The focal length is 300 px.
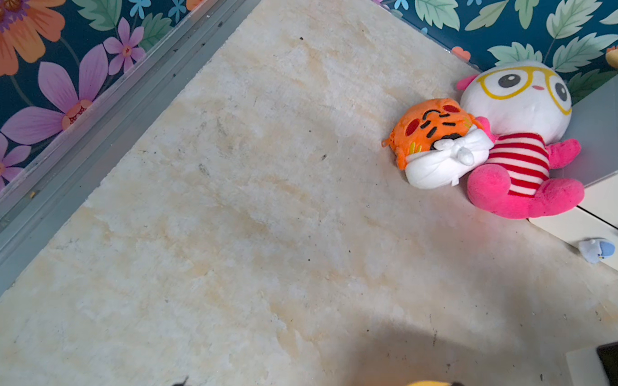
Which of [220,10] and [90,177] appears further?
[220,10]

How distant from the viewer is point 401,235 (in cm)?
33.1

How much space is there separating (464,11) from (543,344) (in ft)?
1.441

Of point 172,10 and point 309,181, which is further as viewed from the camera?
point 172,10

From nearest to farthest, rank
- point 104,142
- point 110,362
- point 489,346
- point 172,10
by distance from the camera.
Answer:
point 110,362, point 489,346, point 104,142, point 172,10

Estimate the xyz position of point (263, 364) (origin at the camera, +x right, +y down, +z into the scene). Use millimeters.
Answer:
(-39, 138, 252)

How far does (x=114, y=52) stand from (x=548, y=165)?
1.655 ft

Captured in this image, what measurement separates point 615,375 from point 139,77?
0.493 metres

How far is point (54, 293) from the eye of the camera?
9.76 inches

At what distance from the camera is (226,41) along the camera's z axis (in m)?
0.399

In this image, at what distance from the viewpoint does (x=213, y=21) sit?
430 millimetres

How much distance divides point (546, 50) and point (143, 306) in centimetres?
60.3

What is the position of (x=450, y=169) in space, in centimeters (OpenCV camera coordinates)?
(15.2, -2.2, 32.2)

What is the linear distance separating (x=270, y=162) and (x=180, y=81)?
140 millimetres

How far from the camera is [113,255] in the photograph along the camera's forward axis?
26.9 cm

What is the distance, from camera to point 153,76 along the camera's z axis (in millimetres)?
382

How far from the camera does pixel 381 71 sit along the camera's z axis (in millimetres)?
433

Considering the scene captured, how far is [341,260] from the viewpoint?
30.5cm

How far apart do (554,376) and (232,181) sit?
1.297 ft

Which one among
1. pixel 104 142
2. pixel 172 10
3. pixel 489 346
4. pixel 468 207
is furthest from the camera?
pixel 172 10

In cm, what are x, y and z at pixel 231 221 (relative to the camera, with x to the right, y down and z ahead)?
(-7.5, 2.7, 30.1)

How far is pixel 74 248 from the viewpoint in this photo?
0.266 meters

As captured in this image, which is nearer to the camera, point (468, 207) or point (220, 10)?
point (468, 207)
